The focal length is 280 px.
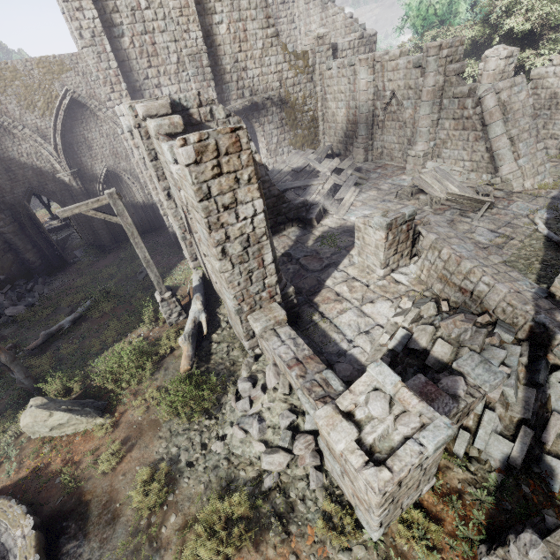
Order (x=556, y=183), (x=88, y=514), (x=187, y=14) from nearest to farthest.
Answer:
(x=88, y=514) → (x=556, y=183) → (x=187, y=14)

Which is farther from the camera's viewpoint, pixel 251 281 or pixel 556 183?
pixel 556 183

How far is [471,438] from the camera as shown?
5327 mm

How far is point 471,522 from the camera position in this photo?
14.5 feet

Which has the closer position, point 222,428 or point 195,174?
point 195,174

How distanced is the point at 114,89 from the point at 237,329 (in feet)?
52.5

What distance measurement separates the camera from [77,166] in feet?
53.1

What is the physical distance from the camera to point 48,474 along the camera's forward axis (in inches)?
248

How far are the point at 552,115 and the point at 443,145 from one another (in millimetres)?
5602

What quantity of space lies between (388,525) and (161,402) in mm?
5245

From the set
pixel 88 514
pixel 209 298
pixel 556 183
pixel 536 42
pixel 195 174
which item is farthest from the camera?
pixel 536 42

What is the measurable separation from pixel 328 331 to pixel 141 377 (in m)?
5.62

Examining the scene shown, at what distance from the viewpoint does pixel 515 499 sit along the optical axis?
459cm

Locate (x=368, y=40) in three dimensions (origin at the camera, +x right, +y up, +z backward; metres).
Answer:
(6.84, 18.44, -21.67)

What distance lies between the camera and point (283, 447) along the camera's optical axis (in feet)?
18.9

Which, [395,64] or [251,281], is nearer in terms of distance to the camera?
[251,281]

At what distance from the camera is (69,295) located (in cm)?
1413

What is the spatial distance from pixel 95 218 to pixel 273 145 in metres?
13.4

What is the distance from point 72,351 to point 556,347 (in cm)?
1365

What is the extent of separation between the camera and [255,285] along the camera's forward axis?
702 cm

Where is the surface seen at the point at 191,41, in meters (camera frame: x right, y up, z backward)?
(-5.06, 13.60, -16.12)

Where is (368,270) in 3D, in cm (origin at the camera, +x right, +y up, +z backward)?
(314, 33, -997)

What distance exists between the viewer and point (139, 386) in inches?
317
